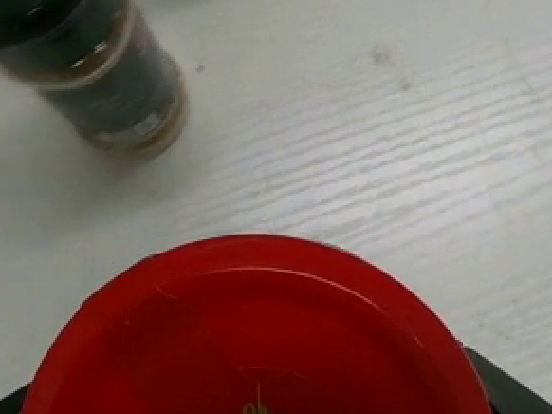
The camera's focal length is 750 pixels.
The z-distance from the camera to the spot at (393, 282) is 9.8 cm.
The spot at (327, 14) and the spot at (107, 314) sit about 18.5 cm from each other.
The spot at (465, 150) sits 24.7 cm from the camera.
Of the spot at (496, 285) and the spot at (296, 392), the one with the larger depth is the spot at (496, 285).
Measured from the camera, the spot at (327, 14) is 25.9 cm away.
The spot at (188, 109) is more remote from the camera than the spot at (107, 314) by 15.7 cm.
